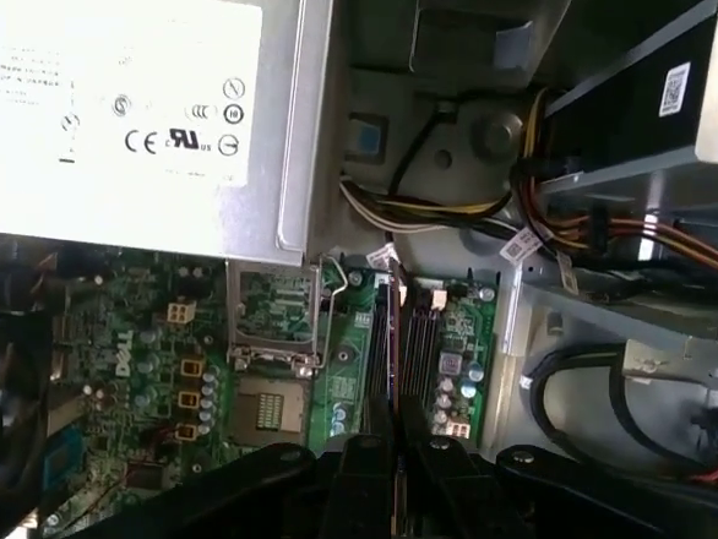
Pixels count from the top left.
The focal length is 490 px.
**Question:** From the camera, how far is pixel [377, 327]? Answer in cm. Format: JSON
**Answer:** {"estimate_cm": 26.0}

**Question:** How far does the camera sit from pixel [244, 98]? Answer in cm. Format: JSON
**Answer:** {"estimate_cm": 11.7}

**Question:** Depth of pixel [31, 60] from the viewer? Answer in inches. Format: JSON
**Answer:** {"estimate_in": 4.6}

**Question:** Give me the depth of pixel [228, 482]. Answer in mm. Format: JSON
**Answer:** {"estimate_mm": 96}

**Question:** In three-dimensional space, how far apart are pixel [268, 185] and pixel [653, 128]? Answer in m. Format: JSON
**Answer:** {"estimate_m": 0.109}

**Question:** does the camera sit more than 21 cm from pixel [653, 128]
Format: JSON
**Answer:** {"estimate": false}

